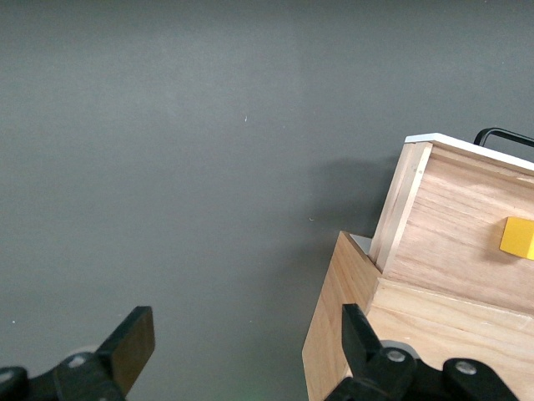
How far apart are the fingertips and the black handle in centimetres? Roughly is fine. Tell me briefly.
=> Roughly 41 centimeters.
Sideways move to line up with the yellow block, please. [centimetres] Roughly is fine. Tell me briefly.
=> Approximately 34 centimeters right.
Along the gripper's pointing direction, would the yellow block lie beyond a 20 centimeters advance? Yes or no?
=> Yes
